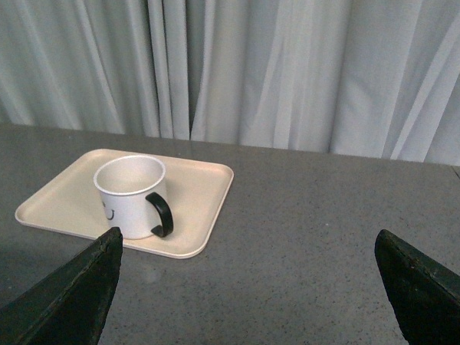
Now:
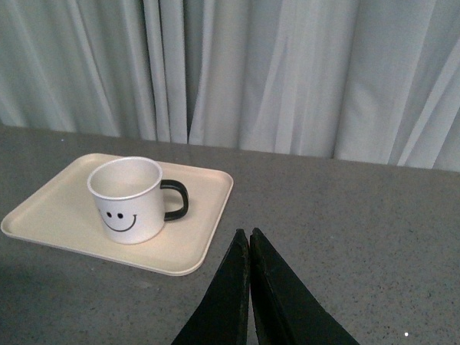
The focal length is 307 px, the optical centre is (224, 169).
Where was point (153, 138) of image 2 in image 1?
[157, 134]
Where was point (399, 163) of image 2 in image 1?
[392, 157]
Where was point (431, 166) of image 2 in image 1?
[422, 159]
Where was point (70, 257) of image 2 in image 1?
[81, 243]
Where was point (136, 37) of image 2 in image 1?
[140, 38]
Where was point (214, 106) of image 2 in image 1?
[215, 104]
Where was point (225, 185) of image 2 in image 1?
[225, 178]
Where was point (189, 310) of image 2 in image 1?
[193, 289]
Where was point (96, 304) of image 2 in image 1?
hidden
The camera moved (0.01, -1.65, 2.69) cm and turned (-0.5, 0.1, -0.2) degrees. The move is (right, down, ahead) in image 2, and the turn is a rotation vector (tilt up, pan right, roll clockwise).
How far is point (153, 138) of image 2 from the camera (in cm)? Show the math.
Same point in image 1: (157, 134)
Lens distortion: small
Corrected for the turn = (157, 134) rotated by (0.5, -0.1, 0.2) degrees = (156, 131)
Parallax in y = 131 - 138 = -7 px, too small to triangulate
Depth by eye ≈ 67.5 cm
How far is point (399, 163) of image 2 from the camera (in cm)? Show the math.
Same point in image 1: (392, 157)
Lens distortion: small
Corrected for the turn = (392, 157) rotated by (0.5, -0.1, 0.2) degrees = (391, 155)
Parallax in x = 391 - 399 = -8 px, too small to triangulate
Depth by eye ≈ 56.3 cm
